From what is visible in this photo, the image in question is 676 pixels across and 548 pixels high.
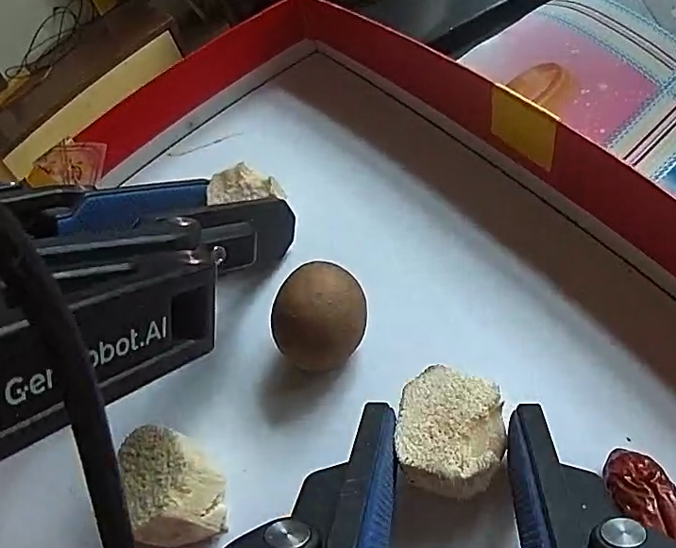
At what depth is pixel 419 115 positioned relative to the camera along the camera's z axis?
19.8cm

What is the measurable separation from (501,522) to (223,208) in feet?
0.333

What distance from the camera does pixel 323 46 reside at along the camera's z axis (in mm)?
232

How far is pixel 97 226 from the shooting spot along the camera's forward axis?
154 mm

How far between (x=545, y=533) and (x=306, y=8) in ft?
0.698

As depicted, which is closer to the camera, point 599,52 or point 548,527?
point 548,527

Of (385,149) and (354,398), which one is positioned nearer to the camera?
(354,398)

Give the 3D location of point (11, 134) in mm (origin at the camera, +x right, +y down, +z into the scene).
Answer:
(-934, -382, 1428)

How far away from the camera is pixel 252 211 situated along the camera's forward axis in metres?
0.158

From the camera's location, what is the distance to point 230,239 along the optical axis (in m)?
0.144

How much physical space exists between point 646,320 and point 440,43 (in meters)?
0.150

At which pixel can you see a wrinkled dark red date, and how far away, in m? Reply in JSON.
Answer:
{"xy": [651, 499], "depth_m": 0.095}

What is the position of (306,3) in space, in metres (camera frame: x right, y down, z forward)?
(-0.016, -0.110, 0.221)

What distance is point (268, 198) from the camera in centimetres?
16.9

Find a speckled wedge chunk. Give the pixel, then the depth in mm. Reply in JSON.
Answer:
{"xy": [175, 489], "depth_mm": 122}

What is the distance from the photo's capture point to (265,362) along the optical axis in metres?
0.157

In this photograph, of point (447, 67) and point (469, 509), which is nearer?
point (469, 509)

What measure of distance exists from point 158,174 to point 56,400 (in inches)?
6.44

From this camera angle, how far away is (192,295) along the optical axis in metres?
0.103
